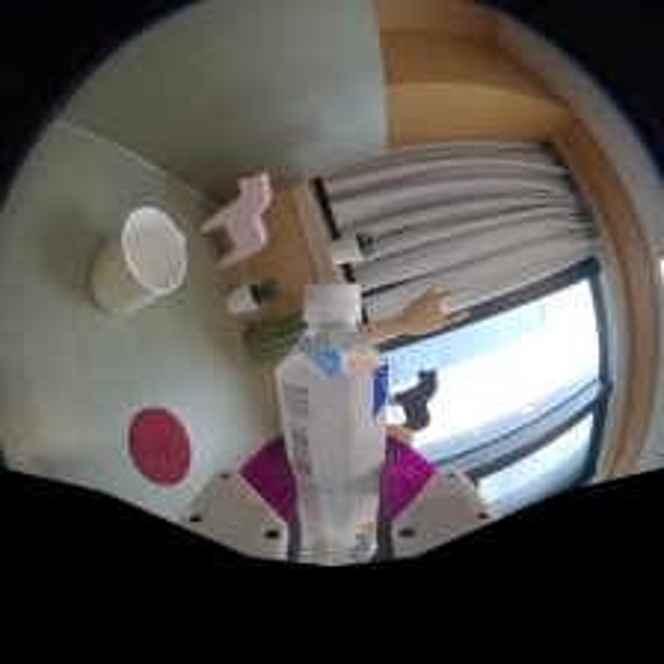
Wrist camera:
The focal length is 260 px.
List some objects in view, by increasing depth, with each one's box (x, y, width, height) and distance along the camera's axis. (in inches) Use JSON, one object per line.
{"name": "red round coaster", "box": [130, 409, 60, 77], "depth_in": 8.4}
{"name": "white cup", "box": [92, 208, 95, 106], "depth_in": 8.9}
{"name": "pink horse figurine", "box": [202, 172, 71, 95], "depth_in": 16.3}
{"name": "small potted plant", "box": [228, 279, 57, 35], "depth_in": 17.5}
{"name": "green cactus", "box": [246, 314, 62, 51], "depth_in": 18.3}
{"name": "green cactus", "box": [356, 231, 20, 27], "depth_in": 20.8}
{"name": "small potted plant", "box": [329, 231, 47, 33], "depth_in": 20.8}
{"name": "wooden hand model", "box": [362, 288, 106, 56], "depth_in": 23.0}
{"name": "gray curtain", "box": [323, 139, 276, 181], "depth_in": 27.9}

